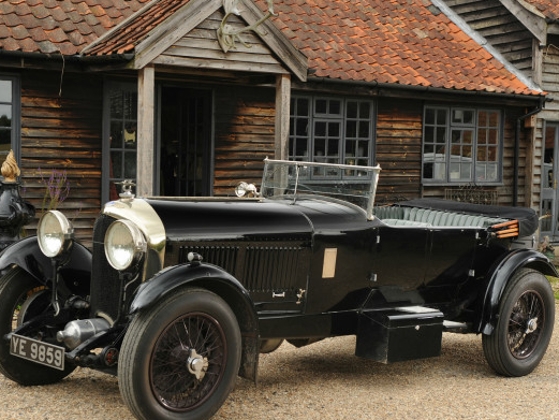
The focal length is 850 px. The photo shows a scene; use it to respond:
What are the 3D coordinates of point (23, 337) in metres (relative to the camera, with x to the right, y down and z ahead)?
(-1.43, 0.71, 4.72)

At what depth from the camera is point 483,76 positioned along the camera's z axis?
44.2ft

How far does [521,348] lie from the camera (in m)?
6.19

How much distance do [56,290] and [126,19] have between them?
19.9ft

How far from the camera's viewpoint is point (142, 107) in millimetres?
9331

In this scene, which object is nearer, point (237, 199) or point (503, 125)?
point (237, 199)

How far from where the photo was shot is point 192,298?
14.6 ft

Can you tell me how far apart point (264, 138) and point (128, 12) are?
2511 millimetres

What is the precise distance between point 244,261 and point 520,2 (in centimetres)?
1025

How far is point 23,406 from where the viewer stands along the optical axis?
480cm

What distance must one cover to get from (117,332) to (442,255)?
2404mm

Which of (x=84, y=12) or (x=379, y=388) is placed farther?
(x=84, y=12)

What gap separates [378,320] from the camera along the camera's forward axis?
5.41 m

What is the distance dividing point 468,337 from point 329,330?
2.44 m

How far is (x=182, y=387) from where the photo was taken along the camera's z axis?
4519 mm

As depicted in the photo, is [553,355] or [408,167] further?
[408,167]

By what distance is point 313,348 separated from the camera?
672cm

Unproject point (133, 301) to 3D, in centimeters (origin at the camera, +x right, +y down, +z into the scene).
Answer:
(-74, 46, 431)

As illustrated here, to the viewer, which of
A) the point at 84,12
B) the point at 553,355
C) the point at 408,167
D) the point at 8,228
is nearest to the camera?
the point at 553,355

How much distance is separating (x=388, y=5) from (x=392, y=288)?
9682 millimetres

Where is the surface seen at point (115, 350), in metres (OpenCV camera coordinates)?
(-0.87, 0.75, 4.51)

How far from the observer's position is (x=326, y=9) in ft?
44.1

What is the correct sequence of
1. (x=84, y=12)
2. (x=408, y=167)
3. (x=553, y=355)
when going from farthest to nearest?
1. (x=408, y=167)
2. (x=84, y=12)
3. (x=553, y=355)
